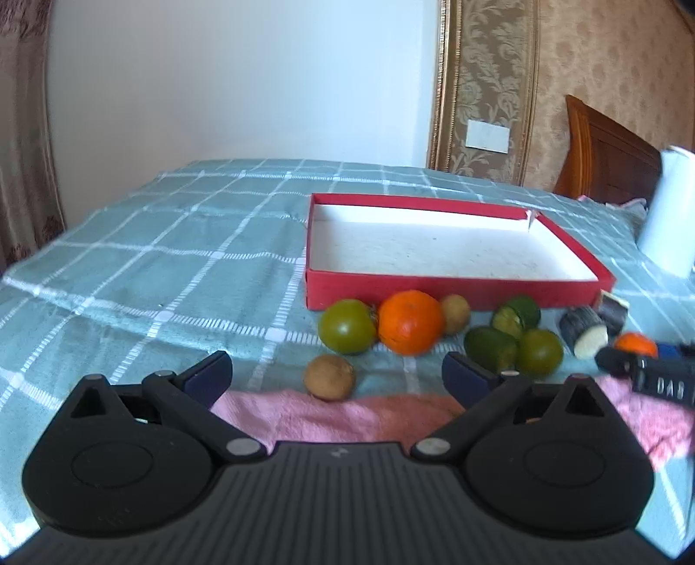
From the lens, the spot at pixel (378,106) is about 0.87 m away.
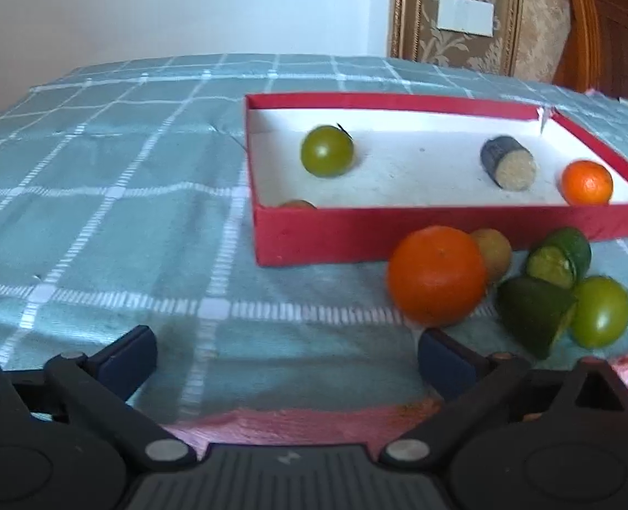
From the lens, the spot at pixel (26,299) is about 0.17 m away.
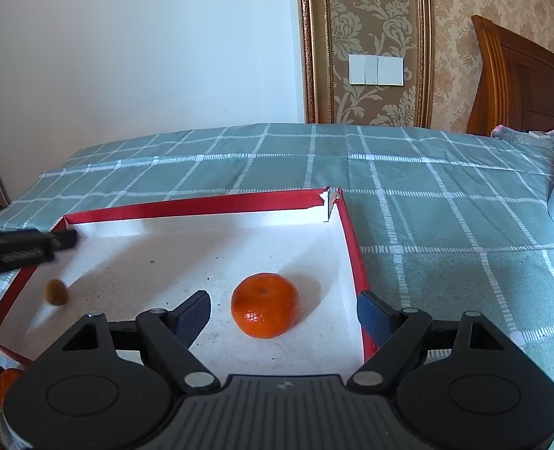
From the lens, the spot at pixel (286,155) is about 0.43 m away.
